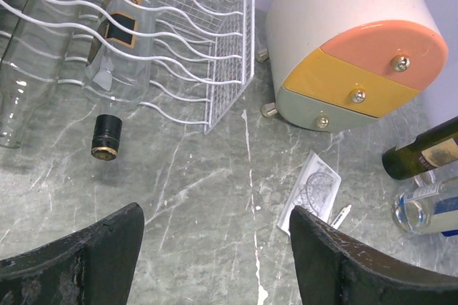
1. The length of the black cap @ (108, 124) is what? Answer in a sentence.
It comes to about 52 mm.
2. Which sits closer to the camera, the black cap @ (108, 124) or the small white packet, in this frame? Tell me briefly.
the black cap
